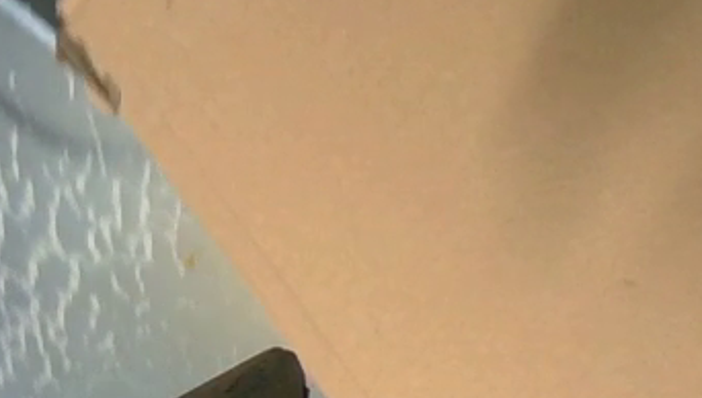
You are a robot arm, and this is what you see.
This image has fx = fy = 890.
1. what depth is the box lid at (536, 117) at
~8.3 inches.
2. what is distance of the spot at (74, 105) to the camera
~16.3 inches.
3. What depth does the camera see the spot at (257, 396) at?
~5.0 inches.
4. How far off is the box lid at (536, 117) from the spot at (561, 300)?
~2.0 inches.
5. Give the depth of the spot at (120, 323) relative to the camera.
~18.5 inches.
